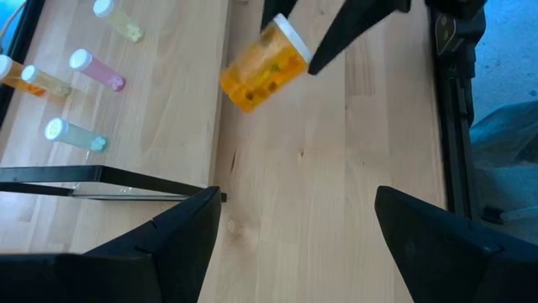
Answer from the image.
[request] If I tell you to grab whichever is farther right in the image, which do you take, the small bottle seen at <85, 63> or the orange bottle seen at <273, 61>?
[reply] The orange bottle
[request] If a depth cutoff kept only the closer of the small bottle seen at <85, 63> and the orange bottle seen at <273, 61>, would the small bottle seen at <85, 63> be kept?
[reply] No
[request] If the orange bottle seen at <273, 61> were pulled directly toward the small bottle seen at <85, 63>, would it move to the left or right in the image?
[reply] Left
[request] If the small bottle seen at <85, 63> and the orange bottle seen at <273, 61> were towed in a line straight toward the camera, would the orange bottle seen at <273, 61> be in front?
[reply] Yes
